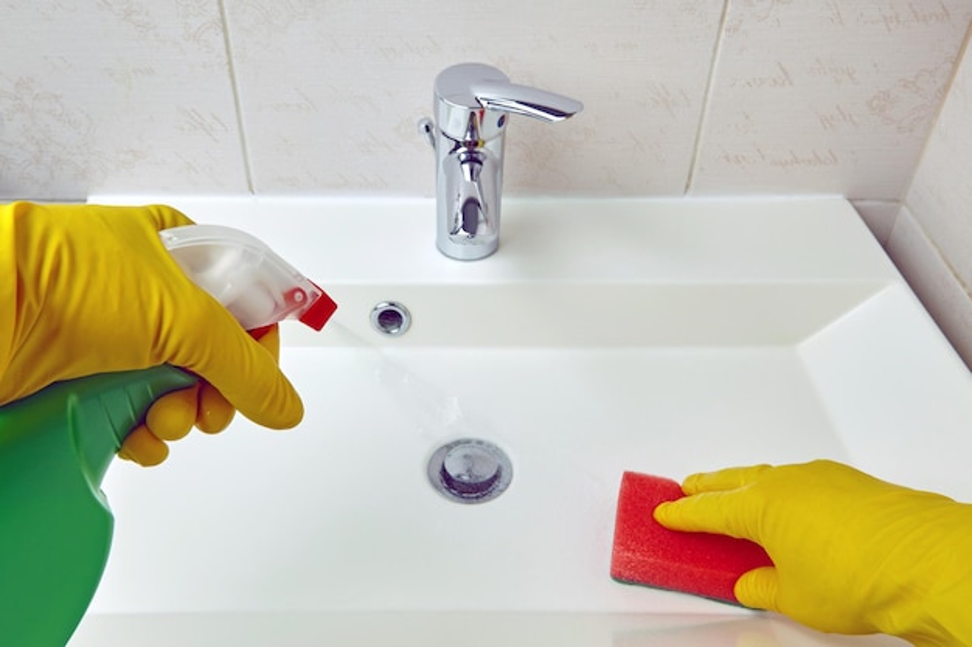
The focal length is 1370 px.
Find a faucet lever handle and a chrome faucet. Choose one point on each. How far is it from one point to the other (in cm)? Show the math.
Faucet lever handle: at (525, 101), depth ≈ 94.3 cm
Chrome faucet: at (477, 151), depth ≈ 101.6 cm
Gap across the image ≈ 4.2 cm
Depth gap = 101.6 − 94.3 = 7.3 cm
Distance = √(gap across the image² + depth gap²) = √(4.2² + 7.3²) = 8.4 cm
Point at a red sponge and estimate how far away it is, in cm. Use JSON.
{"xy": [673, 546], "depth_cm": 94.8}
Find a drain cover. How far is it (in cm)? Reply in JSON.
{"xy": [469, 470], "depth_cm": 102.9}
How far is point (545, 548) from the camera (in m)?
0.974
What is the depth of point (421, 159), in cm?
112.8
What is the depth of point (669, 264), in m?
1.111
